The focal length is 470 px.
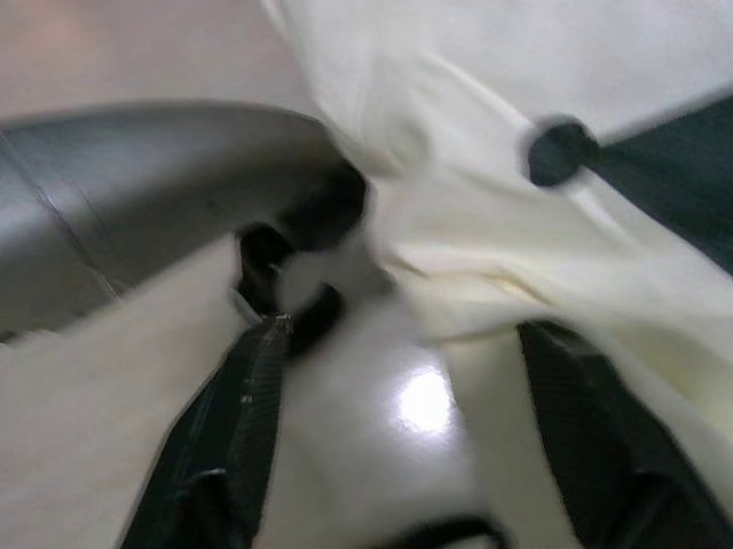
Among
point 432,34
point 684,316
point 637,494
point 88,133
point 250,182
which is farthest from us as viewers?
point 250,182

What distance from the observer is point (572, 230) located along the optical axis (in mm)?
104

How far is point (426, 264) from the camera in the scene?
12.5 cm

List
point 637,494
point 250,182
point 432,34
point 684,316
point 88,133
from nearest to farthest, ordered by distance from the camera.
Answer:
point 637,494 → point 684,316 → point 432,34 → point 88,133 → point 250,182

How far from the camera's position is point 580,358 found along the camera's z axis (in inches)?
3.46

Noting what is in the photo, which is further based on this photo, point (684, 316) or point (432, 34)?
point (432, 34)

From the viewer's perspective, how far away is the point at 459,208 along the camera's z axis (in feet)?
0.386

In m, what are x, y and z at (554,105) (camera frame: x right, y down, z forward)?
(0.042, -0.036, 0.104)

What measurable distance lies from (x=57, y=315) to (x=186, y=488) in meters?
0.181

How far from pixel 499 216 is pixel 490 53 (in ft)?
0.129

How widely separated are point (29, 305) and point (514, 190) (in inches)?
7.70

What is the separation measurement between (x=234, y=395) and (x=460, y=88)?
3.50 inches

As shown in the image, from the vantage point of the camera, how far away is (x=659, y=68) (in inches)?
3.71

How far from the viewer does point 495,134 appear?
111mm

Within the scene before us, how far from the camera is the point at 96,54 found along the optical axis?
836 mm

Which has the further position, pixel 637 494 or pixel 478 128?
pixel 478 128

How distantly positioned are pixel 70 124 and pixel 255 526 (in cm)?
19.4

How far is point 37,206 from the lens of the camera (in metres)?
0.181

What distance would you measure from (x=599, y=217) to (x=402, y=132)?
5.8 cm

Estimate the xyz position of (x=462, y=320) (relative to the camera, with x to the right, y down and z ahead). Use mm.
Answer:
(25, 14, 121)

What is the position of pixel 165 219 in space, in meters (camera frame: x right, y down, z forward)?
(-0.096, -0.024, 0.223)

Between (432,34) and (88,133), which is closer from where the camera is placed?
(432,34)

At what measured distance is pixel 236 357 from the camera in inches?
3.64
